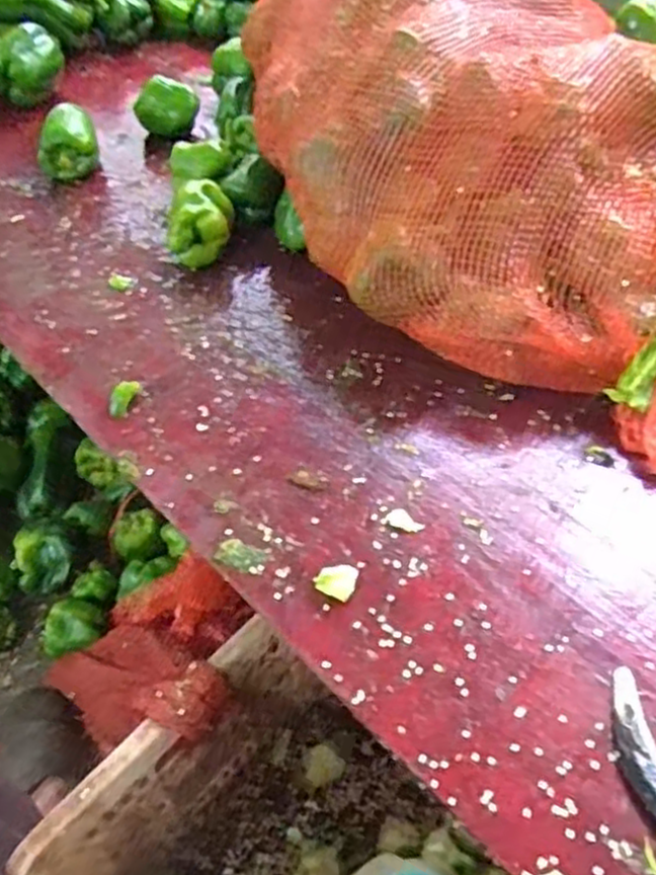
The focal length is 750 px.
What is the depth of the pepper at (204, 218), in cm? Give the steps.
Edge pixels: (198, 179), (198, 270)
True size: about 9.6 cm
Size in the image = 270 - 179 = 91 px
Depth = focal length * true size / size in the image = 750 * 9.6 / 91 = 79.1 cm
